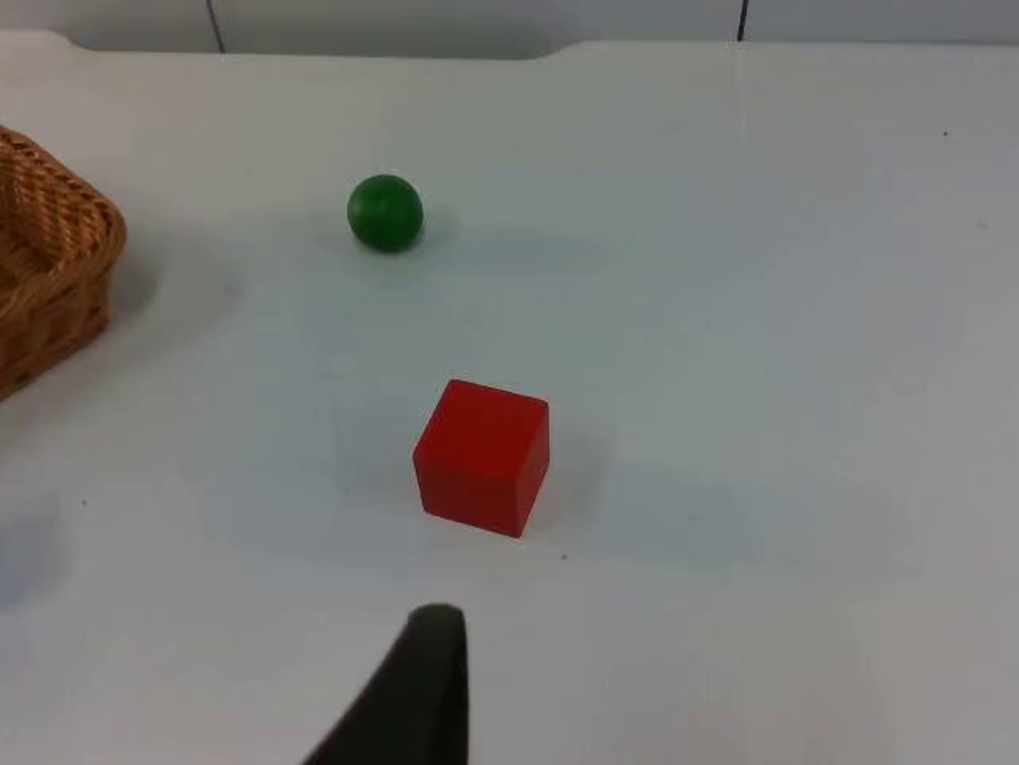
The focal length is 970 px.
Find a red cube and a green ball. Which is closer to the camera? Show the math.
Red cube: at (483, 447), depth ≈ 42.9 cm
Green ball: at (384, 207), depth ≈ 57.0 cm
Depths: 42.9 < 57.0
Closer to the camera: red cube
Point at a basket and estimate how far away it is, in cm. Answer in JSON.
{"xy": [61, 230], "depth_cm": 55.5}
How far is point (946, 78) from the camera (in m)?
0.688
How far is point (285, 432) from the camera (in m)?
0.502
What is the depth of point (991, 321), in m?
0.535
